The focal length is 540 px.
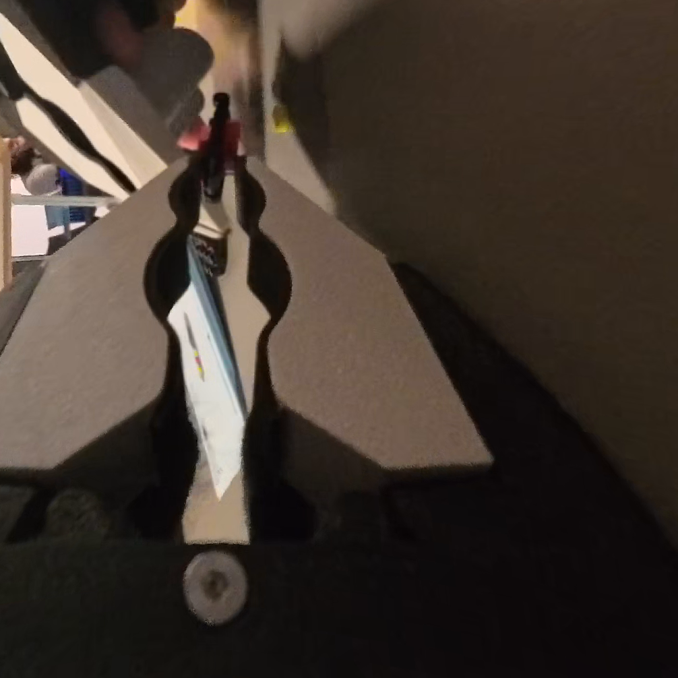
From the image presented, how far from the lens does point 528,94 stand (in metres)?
0.07

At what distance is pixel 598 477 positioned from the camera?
0.08m

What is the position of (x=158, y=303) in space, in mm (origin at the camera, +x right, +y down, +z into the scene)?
(-31, -6, 89)

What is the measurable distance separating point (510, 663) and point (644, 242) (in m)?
0.04

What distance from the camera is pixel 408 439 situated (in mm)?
75

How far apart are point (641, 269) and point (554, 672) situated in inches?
1.57

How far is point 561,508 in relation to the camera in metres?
0.07

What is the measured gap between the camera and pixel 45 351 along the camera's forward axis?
0.243 ft

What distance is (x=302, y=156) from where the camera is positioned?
14.3cm

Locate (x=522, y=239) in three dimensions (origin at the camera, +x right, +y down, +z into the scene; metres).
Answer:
(0.025, -0.015, 0.082)

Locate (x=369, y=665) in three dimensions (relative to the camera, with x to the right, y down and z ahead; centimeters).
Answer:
(0.1, 2.6, 5.4)

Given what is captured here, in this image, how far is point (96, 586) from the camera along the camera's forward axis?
0.05 m

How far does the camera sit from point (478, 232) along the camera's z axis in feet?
0.29

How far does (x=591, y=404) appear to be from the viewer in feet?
0.26
